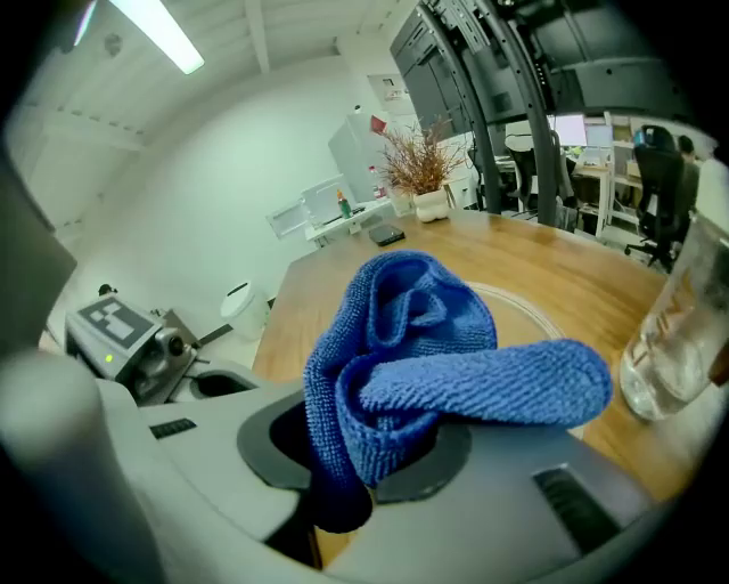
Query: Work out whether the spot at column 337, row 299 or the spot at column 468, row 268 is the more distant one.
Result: the spot at column 337, row 299
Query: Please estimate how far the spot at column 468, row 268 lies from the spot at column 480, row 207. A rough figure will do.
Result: 284 centimetres
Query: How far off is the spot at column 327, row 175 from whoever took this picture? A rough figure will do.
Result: 165 centimetres
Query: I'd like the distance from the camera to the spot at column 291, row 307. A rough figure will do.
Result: 35 centimetres
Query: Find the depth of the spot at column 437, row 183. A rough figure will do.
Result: 38 centimetres
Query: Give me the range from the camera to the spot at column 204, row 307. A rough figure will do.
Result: 185 centimetres
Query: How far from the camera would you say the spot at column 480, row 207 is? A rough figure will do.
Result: 218 centimetres
